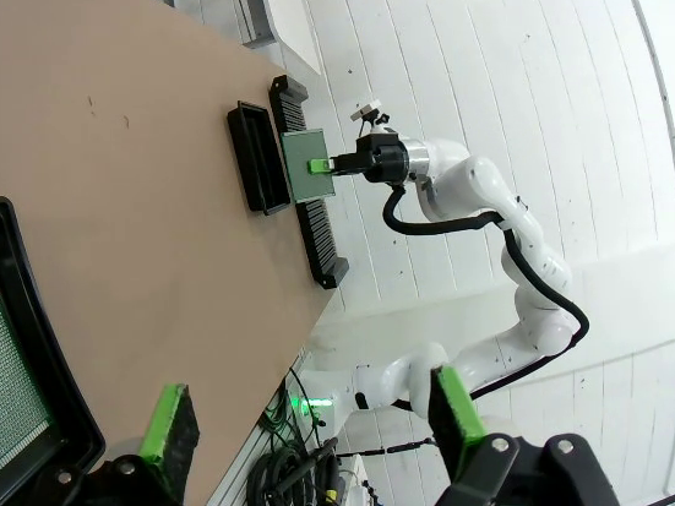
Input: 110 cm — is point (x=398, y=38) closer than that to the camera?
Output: no
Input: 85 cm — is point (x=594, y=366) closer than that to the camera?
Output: no
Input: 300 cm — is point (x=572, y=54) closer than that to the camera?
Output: yes
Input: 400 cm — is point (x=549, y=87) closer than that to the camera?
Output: yes
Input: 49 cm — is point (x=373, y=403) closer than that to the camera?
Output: no
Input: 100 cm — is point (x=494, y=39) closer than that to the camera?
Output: no
